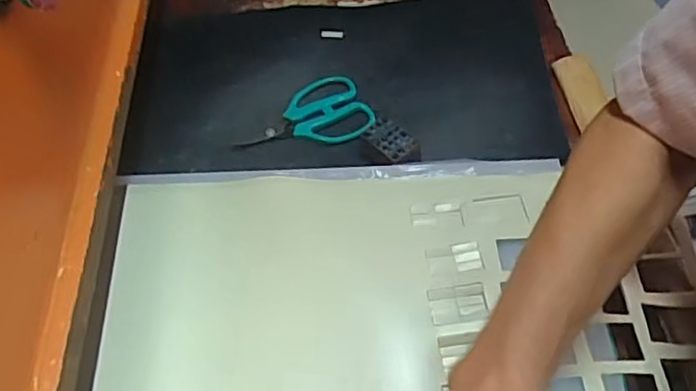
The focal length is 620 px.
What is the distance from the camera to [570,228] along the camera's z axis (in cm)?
37.4

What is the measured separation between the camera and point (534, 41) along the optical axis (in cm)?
71.5

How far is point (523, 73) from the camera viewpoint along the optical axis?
0.69 m

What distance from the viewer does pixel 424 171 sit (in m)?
0.55

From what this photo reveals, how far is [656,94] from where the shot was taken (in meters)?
0.36

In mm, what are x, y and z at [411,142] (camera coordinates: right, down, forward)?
(60, -50, 590)

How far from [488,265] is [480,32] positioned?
0.35 m

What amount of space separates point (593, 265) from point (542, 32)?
438 mm

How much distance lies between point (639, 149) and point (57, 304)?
370 mm

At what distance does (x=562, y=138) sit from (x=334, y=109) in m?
0.23

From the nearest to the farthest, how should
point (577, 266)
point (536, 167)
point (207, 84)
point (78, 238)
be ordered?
point (577, 266)
point (78, 238)
point (536, 167)
point (207, 84)

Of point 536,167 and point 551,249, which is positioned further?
point 536,167

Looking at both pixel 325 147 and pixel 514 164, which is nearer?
pixel 514 164

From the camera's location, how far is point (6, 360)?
1.173ft

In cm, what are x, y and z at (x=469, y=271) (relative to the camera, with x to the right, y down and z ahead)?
(9.5, 6.0, 48.7)

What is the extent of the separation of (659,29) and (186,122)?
18.82 inches

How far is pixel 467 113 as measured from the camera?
0.66 meters

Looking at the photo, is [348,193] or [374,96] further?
[374,96]

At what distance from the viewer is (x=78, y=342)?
0.39 metres

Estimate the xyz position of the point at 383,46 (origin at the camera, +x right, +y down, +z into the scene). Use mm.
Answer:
(41, -170, 710)

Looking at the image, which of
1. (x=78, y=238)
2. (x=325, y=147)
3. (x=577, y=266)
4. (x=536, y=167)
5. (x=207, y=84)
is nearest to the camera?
(x=577, y=266)

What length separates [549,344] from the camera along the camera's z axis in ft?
1.11

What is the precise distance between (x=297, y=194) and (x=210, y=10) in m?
0.36
